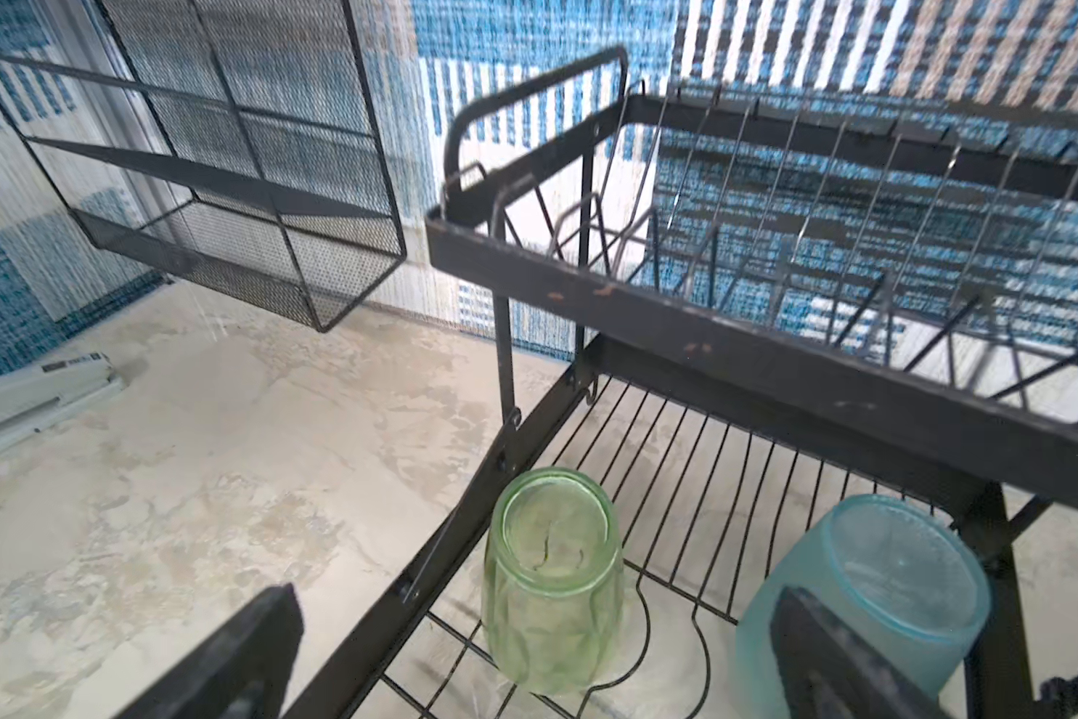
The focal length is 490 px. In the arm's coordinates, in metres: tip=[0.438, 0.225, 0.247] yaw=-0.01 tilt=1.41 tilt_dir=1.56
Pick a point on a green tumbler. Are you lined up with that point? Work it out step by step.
Green tumbler: pixel (552, 577)
Spot straight below the gripper: below the image
Offset right in the image ≈ 0.004 m
Offset up in the image ≈ 0.078 m
Image right, in the arm's axes = (cos(yaw), sin(yaw)) = (cos(-0.01), sin(-0.01)) = (1.000, -0.010)
Image up, in the arm's axes = (-sin(yaw), cos(yaw)) = (0.010, 1.000)
Move = offset right · image right + offset up · image up = 0.004 · (1.000, -0.010) + 0.078 · (0.010, 1.000) = (0.005, 0.078) m
Target = tip + move = (0.438, 0.225) + (0.005, 0.078) = (0.443, 0.303) m
Length of the move = √(0.005² + 0.078²) = 0.078 m
Lined up (within 0.02 m)? 0.078 ≥ 0.02, so no
